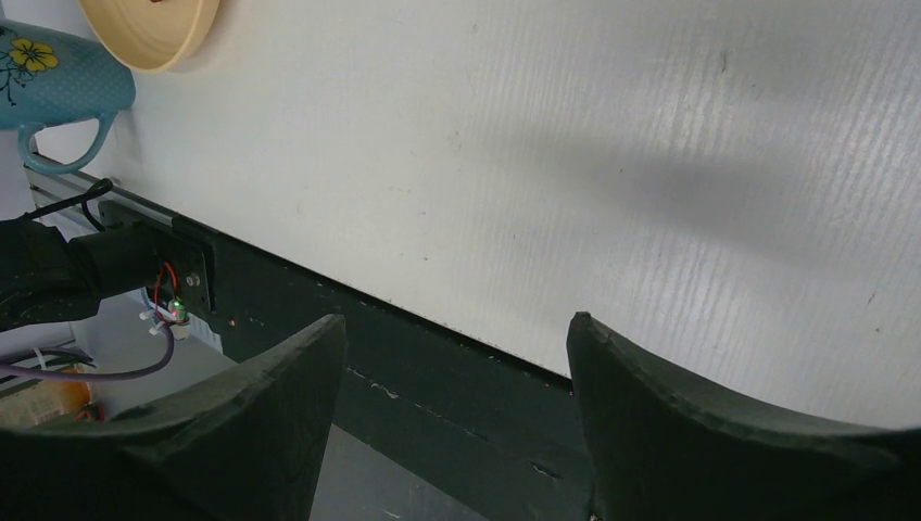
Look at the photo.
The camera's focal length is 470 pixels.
Query: In the camera's view, which way, left or right, should the mug at (65, 81) be pushed to move it away from the gripper?
Result: left
Query: Could the gripper sweep through the whole left half of the photo and hit the part of the yellow plate at (148, 32)?
Result: yes
